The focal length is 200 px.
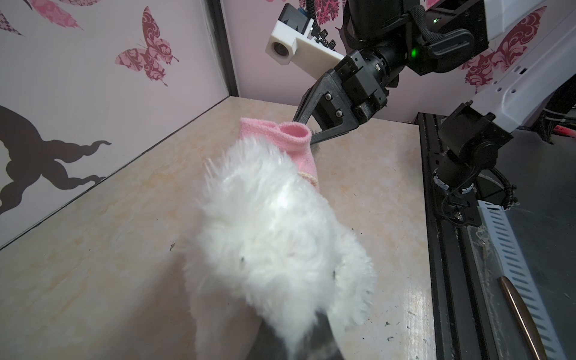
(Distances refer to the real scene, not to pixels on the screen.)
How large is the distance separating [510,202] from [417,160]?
0.175 meters

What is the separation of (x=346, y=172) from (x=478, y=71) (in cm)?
46.6

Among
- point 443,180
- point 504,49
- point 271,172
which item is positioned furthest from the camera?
point 504,49

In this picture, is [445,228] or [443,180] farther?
[443,180]

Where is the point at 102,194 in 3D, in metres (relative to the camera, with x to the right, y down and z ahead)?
(-0.426, 0.050, 0.454)

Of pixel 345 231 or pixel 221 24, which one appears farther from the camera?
pixel 221 24

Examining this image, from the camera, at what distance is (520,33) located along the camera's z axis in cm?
48.0

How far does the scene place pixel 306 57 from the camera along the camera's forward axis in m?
0.240

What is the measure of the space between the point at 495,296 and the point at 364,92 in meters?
0.320

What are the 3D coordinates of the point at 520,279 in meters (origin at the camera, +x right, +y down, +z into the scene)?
(0.331, 0.146, 0.290)

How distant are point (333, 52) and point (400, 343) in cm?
33.8

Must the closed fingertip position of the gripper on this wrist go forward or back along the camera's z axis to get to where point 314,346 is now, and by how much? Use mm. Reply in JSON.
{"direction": "back", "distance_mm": 37}

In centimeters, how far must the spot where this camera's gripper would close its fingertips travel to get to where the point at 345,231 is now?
4.3

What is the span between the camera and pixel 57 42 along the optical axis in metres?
0.416

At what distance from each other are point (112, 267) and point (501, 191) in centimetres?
73.5

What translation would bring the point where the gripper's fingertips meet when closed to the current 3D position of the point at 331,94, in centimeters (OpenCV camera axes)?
(4.6, -13.0, 12.8)

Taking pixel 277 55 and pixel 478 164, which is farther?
pixel 478 164

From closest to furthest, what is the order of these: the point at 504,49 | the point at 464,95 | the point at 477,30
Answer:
the point at 477,30, the point at 504,49, the point at 464,95

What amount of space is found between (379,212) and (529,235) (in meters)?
0.234

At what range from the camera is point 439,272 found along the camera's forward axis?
307 millimetres

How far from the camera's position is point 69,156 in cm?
46.2

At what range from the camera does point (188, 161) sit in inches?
20.88

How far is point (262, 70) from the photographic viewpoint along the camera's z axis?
0.793 m

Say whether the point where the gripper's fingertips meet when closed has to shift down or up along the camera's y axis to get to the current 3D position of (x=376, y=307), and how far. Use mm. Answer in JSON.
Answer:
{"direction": "down", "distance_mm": 124}

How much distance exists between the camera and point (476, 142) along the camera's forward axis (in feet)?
1.059

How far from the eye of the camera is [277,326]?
6.2cm

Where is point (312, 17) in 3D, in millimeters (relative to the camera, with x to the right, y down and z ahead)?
(24, -162, 227)
